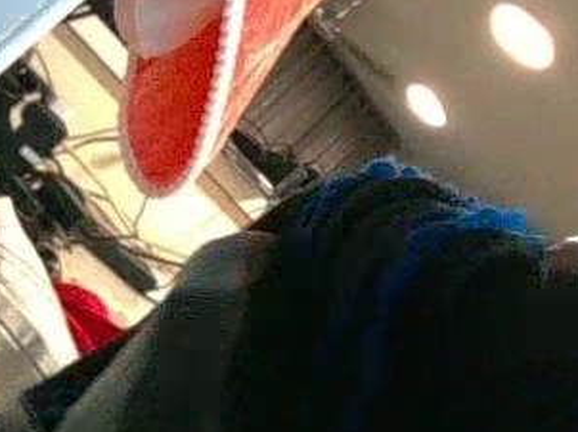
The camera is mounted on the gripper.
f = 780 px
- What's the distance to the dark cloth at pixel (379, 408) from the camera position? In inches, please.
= 3.3
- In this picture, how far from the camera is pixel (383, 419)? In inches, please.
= 3.3
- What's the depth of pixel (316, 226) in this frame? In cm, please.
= 10.0
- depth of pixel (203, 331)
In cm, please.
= 7.8
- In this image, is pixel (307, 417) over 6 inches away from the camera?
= no
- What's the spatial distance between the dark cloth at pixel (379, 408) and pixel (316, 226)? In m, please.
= 0.026
